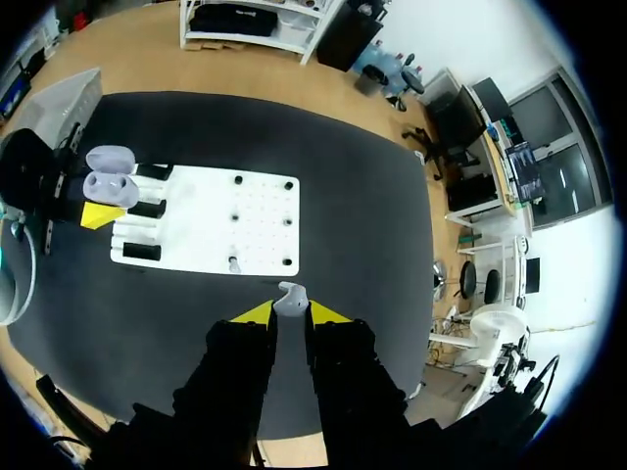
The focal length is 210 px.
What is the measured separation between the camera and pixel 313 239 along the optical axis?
337 millimetres

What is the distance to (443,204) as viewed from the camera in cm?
176.5

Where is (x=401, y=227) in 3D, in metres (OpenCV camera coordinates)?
(0.222, -0.002, 0.416)

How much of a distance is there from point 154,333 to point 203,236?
0.172 m

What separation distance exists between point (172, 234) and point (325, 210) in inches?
9.82

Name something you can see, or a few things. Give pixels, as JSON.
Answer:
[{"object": "lilac earbud", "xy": [290, 299]}]

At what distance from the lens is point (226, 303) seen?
0.272 m

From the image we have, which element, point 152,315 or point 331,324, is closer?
point 331,324

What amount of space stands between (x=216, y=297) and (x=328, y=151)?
1.070ft

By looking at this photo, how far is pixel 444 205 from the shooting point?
177.1 cm

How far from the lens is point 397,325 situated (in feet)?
1.207

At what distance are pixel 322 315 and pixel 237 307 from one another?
222 mm

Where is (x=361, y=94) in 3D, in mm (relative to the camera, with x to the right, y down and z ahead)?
(585, -1278, 1614)

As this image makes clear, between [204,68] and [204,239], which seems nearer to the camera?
[204,239]

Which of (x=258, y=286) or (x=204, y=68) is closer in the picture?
(x=258, y=286)

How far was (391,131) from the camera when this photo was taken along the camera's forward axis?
163.0 cm

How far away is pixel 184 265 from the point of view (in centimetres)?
25.6

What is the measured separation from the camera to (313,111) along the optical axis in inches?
53.68
